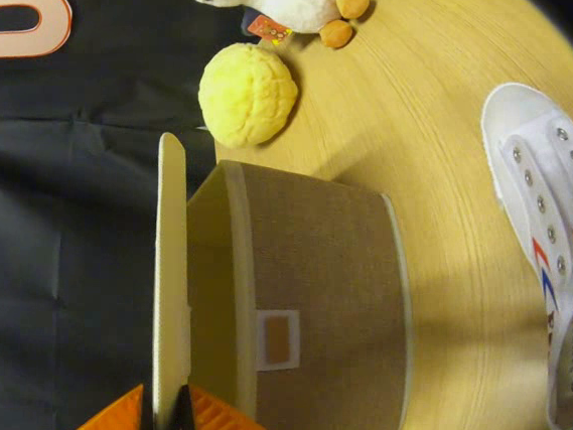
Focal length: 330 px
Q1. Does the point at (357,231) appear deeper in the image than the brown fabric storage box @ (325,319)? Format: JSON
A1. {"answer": true}

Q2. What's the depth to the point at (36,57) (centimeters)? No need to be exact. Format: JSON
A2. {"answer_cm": 58}

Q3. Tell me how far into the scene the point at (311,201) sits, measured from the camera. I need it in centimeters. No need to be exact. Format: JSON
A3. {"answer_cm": 23}

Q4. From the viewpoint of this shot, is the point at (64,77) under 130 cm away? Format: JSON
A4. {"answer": true}

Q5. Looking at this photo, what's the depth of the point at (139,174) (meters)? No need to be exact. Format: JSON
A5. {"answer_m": 0.92}

